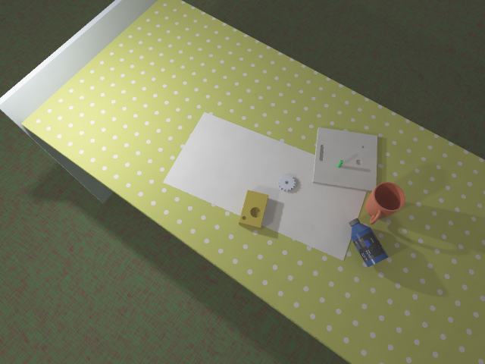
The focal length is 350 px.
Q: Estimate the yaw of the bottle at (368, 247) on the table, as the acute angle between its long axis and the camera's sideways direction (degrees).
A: 66 degrees.
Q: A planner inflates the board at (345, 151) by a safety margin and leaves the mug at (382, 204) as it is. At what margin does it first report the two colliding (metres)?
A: 0.012m.
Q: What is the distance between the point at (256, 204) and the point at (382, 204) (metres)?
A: 0.397m.
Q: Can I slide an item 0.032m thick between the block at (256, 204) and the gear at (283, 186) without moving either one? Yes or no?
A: Yes.
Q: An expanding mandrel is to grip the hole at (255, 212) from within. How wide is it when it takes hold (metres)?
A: 0.033m.
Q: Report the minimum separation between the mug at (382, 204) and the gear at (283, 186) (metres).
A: 0.223m.
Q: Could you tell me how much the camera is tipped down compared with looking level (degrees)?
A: 67 degrees.
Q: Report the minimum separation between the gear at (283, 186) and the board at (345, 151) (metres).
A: 0.055m.
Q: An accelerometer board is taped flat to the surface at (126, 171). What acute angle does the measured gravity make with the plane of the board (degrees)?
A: 90 degrees.
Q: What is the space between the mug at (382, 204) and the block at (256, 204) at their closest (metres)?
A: 0.300m.
